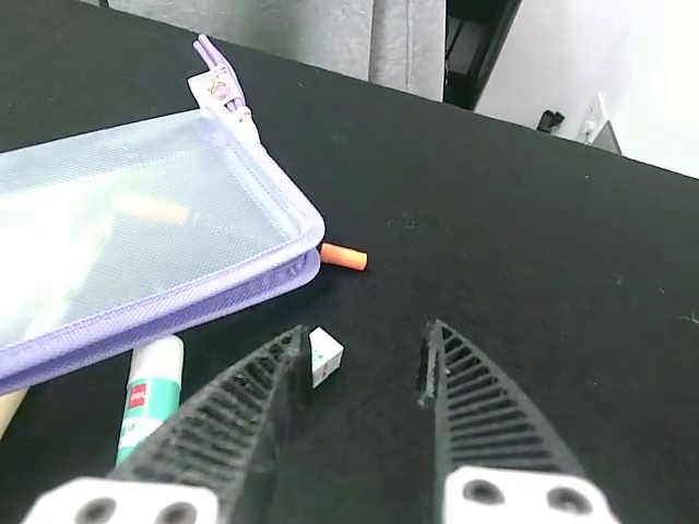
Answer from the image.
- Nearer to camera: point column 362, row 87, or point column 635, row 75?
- Point column 362, row 87 is closest.
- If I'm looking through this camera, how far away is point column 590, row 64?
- I'd estimate 149.2 cm.
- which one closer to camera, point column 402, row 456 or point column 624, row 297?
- The nearer one is point column 402, row 456.
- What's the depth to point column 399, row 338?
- 24.2 cm or so.
